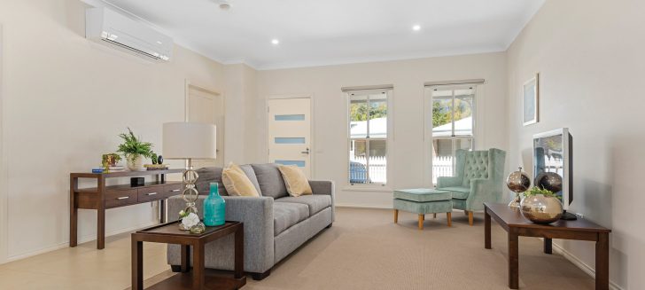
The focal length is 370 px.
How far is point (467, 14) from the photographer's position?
4.48 metres

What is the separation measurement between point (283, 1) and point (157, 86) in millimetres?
2091

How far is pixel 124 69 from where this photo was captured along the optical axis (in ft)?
14.5

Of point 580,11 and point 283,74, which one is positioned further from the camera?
point 283,74

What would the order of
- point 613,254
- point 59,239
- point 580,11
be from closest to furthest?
1. point 613,254
2. point 580,11
3. point 59,239

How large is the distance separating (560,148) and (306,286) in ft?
6.99

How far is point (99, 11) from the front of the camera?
389cm

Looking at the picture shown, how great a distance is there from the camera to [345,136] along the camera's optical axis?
650cm

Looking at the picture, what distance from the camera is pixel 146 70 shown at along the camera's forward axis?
4.74m

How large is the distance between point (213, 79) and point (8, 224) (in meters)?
3.59

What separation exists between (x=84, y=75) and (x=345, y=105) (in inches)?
153

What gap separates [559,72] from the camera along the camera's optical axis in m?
3.46

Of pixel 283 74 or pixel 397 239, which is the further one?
pixel 283 74

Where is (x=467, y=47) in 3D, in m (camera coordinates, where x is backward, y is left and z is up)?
(-5.80, -2.26, 1.52)

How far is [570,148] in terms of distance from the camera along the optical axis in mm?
2814

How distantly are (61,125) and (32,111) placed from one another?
30cm

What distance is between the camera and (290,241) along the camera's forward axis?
3143mm

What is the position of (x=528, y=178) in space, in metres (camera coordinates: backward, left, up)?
(-3.29, -1.82, -0.30)

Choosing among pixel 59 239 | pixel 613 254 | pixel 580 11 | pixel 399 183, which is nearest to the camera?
pixel 613 254

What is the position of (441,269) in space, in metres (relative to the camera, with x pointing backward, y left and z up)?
(-2.96, -0.95, -0.99)

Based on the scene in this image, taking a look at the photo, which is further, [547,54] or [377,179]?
[377,179]

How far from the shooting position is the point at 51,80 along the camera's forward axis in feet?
11.7

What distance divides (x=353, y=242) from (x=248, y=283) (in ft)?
4.75
